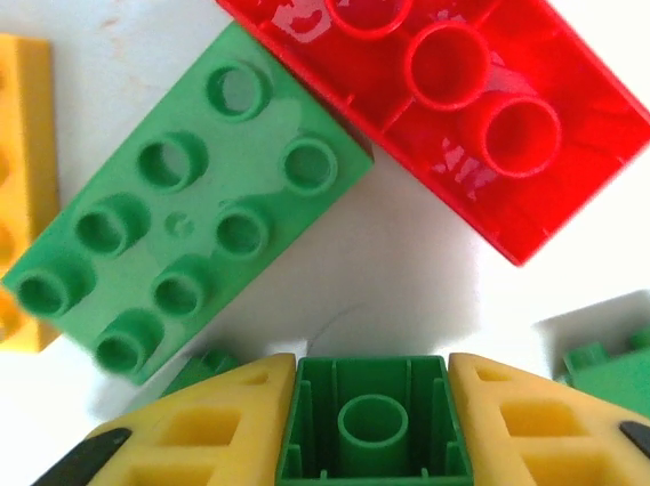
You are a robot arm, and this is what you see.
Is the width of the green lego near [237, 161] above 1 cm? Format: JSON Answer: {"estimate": true}
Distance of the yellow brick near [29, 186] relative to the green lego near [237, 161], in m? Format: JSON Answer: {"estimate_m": 0.044}
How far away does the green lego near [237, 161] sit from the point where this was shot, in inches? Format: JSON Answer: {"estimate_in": 2.9}
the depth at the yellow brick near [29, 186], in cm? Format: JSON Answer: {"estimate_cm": 8.4}
